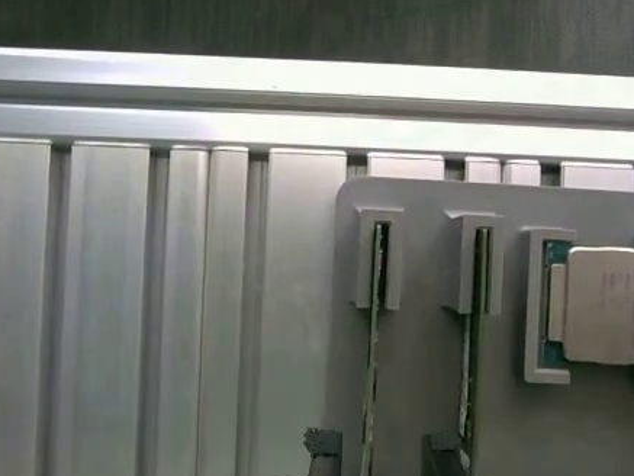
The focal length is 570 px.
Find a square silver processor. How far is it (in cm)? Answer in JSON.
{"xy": [614, 290], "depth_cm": 21.2}
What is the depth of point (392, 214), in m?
0.201
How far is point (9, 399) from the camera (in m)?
0.222
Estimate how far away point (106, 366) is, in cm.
22.3
